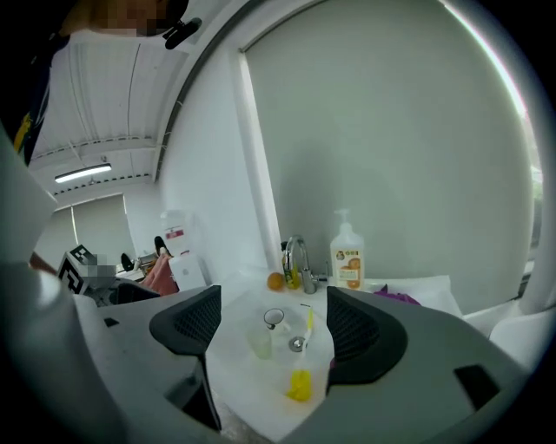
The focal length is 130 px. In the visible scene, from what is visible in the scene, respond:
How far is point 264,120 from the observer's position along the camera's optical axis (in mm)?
596

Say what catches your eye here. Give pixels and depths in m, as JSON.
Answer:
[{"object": "cup", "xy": [274, 318], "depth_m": 0.441}]

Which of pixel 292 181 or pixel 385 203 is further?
pixel 292 181

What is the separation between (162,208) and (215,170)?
3.002 meters

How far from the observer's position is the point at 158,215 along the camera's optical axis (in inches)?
106.84

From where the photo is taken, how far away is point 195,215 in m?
1.173

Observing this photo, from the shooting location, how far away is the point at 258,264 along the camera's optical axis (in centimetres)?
72.6

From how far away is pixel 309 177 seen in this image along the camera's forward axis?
528 mm

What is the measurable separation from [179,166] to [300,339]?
191.7cm

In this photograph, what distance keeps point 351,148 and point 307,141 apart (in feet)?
0.597

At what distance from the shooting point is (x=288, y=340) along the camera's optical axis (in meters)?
0.390

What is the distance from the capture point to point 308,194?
1.793 feet

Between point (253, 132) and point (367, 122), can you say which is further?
point (253, 132)

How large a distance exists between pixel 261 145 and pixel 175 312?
29.65 inches

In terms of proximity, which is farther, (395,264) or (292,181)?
(292,181)

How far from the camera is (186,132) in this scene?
104.8 cm

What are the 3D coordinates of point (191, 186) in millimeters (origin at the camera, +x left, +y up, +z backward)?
(830, 340, -1116)

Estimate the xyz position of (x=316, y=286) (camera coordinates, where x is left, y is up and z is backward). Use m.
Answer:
(-0.155, -0.257, -0.477)
